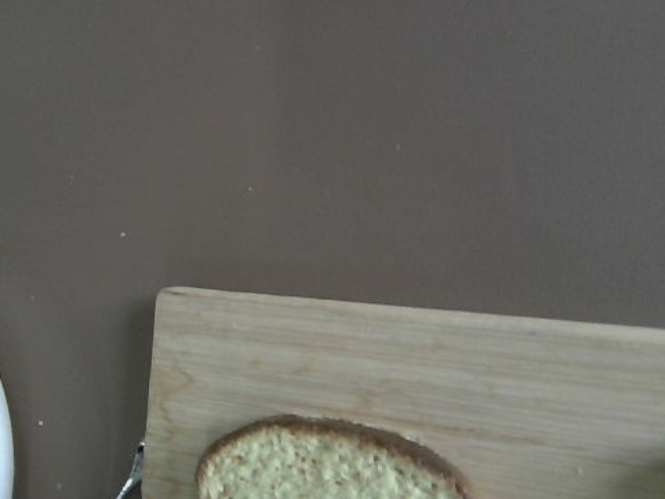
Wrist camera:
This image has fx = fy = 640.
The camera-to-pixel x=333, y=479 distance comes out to 22 centimetres.
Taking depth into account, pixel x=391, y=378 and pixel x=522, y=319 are 5 centimetres apart.
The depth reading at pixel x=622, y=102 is 23 centimetres.
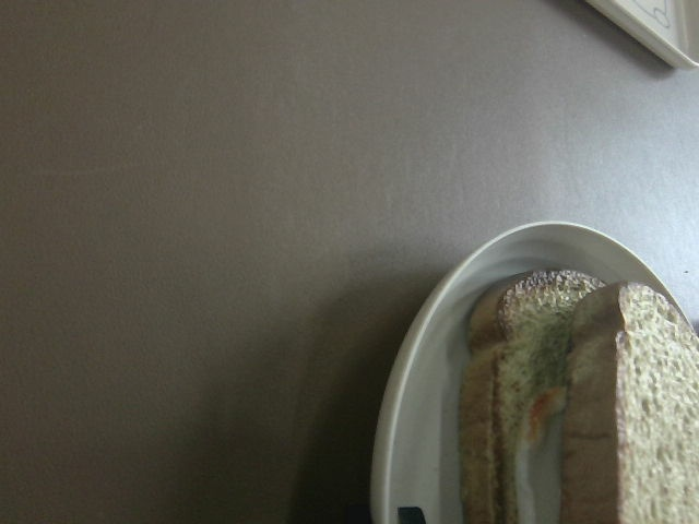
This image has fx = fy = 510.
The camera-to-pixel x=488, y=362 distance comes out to 18 centimetres.
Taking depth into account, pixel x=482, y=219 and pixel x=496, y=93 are 7 centimetres apart.
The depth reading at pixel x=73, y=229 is 14 centimetres.
